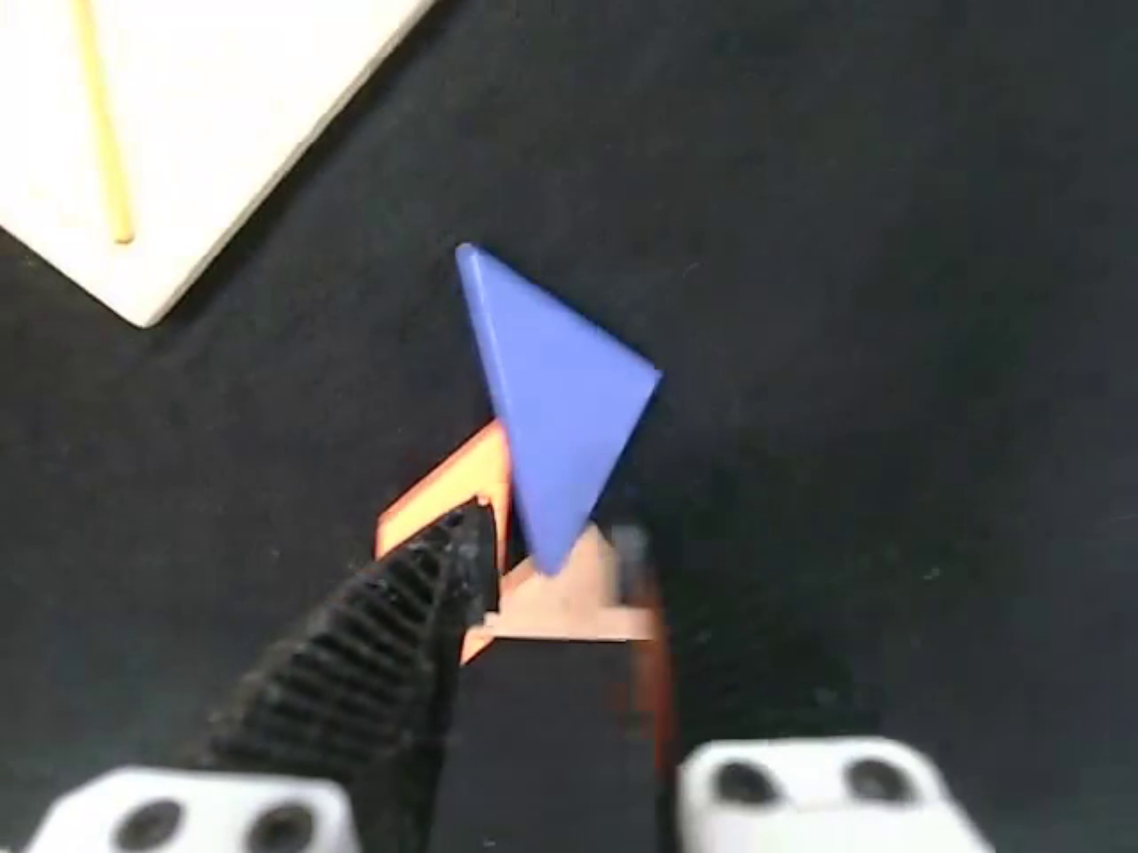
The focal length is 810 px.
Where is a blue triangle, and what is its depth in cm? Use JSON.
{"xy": [571, 390], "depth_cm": 15.3}
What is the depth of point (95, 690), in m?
0.170
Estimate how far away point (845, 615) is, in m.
0.193
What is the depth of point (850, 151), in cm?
16.3
